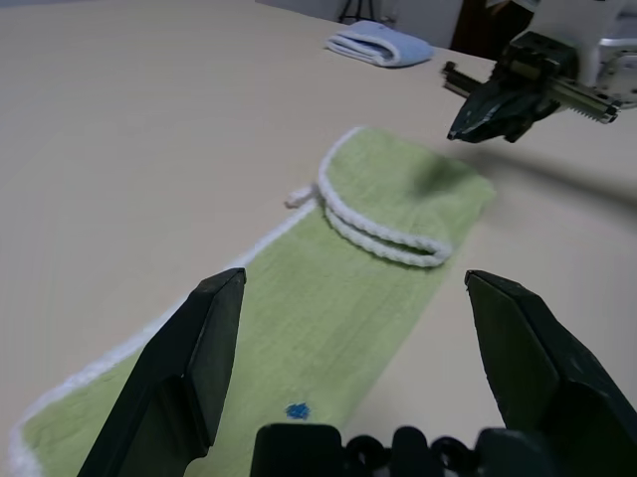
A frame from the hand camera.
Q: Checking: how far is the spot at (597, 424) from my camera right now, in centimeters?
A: 6.9 centimeters
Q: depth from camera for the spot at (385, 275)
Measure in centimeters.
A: 26.4 centimeters
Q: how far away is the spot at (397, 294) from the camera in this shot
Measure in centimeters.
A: 25.1 centimeters
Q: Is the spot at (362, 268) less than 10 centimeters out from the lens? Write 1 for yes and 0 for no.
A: 0
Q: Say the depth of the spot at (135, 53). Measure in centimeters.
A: 56.3 centimeters
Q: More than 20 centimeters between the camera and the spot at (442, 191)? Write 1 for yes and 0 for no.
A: 1
